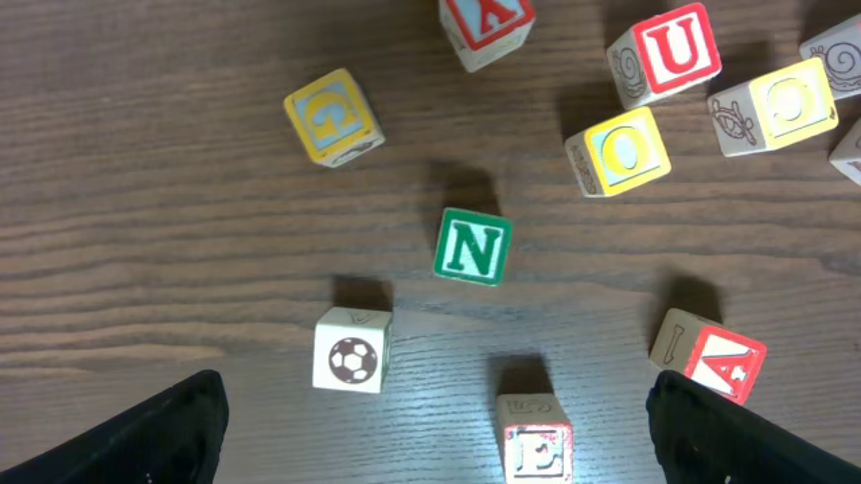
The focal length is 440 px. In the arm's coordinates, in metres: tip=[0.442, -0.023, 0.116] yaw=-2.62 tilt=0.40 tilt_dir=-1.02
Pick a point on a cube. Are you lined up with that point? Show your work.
Cube: at (327, 108)
Going straight down, the gripper lands at: (434, 295)
Gap right in the picture ≈ -0.045 m
Gap up in the picture ≈ 0.084 m
Picture right, in the arm's axes = (cos(yaw), sin(yaw)) = (cos(-2.62), sin(-2.62)) = (-0.867, -0.498)
Picture up, in the arm's axes = (-sin(yaw), cos(yaw)) = (0.498, -0.867)
Move = gap right · picture right + gap up · picture up = -0.045 · (-0.867, -0.498) + 0.084 · (0.498, -0.867) = (0.081, -0.050) m
Goal = tip + move = (0.442, -0.023) + (0.081, -0.050) = (0.523, -0.073) m
Distance to move = √(0.081² + (-0.050)²) = 0.095 m
Lined up (within 0.02 m)? 0.095 ≥ 0.02, so no
